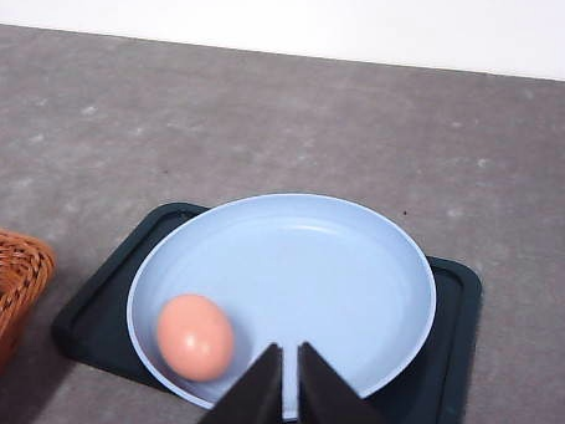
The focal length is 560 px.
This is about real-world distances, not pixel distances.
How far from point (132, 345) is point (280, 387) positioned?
0.287m

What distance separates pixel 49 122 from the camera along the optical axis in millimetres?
619

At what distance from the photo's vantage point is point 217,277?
40.4cm

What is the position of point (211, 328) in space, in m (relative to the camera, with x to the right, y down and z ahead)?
(-0.041, 0.068, 0.327)

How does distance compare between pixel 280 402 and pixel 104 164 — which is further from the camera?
pixel 104 164

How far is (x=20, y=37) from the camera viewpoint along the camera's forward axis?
0.816 m

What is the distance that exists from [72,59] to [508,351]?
25.41 inches

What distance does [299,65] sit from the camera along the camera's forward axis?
2.331 feet

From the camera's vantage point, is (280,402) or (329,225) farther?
(329,225)

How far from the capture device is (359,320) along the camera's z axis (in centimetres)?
36.9

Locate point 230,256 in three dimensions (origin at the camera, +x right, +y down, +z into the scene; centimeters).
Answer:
(-3.9, 3.3, 41.8)

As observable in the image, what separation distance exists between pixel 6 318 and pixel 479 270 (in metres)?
0.317

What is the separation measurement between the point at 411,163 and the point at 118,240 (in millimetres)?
274

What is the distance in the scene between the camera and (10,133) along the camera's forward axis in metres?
0.602

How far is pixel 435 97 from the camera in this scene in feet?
2.068

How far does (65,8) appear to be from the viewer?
0.814 m

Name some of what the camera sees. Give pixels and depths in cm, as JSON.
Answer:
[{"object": "counter", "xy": [525, 164], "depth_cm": 52.1}, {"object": "black tray", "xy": [445, 363], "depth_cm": 34.6}, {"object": "plate", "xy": [314, 276], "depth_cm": 40.2}, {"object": "egg", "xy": [194, 336], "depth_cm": 32.2}]

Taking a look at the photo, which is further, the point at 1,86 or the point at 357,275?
the point at 1,86
